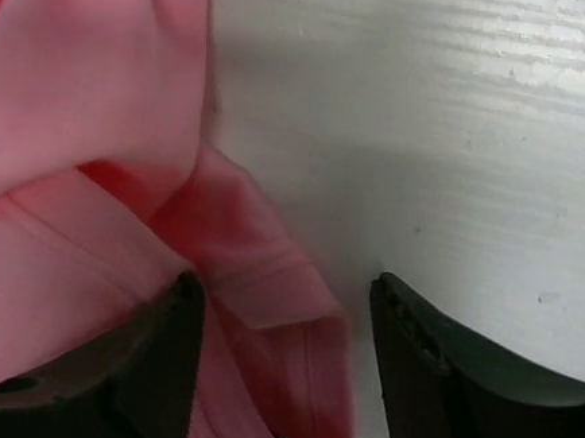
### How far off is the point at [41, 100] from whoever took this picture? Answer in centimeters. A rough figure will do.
11 centimeters

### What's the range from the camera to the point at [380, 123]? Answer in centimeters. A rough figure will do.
14 centimeters

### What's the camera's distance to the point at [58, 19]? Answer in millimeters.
118 millimeters

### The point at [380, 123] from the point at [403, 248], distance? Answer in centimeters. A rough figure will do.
3 centimeters

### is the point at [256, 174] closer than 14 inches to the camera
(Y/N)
Y

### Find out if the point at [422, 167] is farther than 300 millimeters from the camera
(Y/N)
N

